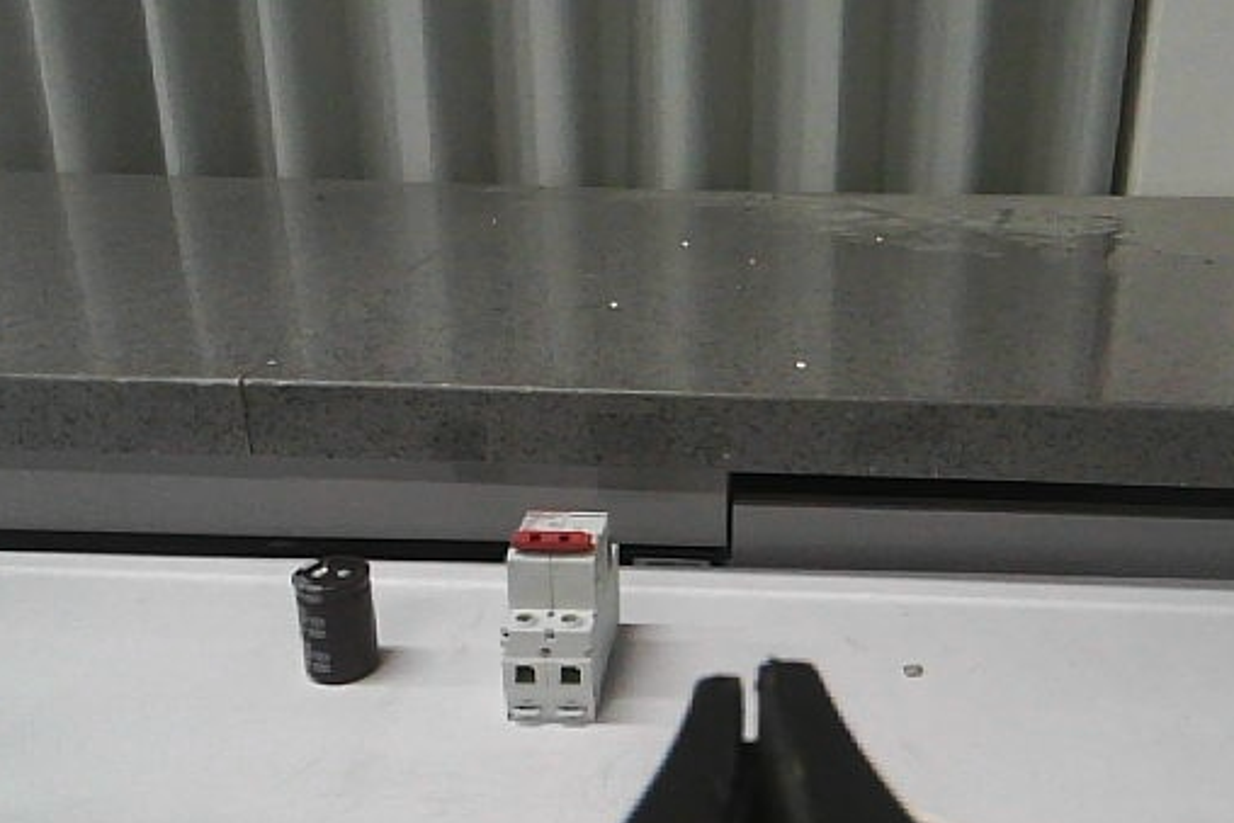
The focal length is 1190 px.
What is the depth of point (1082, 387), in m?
0.572
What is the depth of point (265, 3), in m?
1.085
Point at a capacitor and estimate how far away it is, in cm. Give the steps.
Location: (334, 598)
Endpoints: (328, 559), (344, 680)
Apparent size = √((344 − 328)² + (680 − 559)²) = 122 px
Physical size ≈ 5.0 cm
Depth = focal length × physical size ÷ apparent size = 1190 × 5.0 ÷ 122 = 48.8 cm
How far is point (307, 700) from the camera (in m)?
0.488
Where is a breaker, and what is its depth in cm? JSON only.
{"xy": [562, 566], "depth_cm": 46.6}
